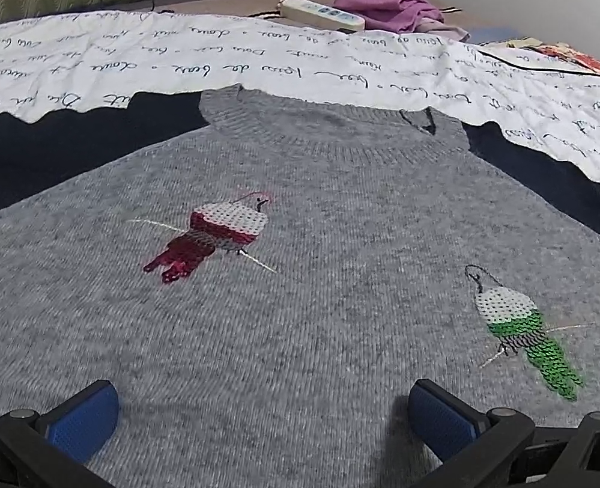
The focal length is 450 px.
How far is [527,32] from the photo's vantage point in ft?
5.281

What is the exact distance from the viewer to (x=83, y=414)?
100 mm

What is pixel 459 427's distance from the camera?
4.00 inches

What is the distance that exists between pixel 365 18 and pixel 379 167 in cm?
70.4

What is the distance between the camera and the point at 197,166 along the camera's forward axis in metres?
0.243

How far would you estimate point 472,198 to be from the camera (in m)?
0.254

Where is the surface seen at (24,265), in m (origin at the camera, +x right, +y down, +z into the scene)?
(-0.117, 0.008, 0.167)

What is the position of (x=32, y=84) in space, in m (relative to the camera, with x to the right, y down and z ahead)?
(-0.237, -0.150, 0.337)

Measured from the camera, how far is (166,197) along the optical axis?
217mm

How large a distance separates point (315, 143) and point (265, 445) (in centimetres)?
20.0

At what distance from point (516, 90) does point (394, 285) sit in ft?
1.353

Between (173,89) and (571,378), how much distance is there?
0.330 metres

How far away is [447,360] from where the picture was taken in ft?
0.525

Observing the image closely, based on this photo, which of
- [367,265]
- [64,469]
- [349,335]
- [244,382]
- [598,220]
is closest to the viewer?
[64,469]

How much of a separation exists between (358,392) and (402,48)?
49.2 centimetres

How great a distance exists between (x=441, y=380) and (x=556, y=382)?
5.4cm

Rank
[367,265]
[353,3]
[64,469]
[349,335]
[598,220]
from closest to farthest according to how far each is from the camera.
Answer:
[64,469] < [349,335] < [367,265] < [598,220] < [353,3]

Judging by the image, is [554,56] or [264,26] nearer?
[264,26]

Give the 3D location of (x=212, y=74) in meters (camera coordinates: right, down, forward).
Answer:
(-0.073, -0.148, 0.367)

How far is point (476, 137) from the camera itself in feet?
1.077

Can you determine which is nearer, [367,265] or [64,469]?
[64,469]

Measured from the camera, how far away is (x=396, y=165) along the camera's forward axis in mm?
272

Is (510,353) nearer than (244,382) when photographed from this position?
No
